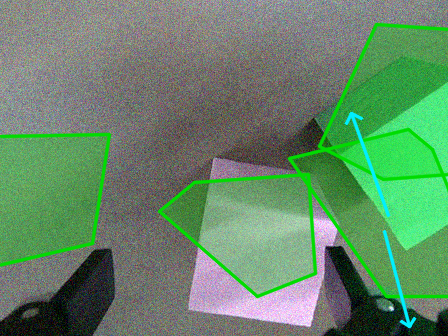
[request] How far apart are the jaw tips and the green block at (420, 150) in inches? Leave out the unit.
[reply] 3.9
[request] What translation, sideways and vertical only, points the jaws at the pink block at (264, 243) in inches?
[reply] right by 0.8; up by 0.2
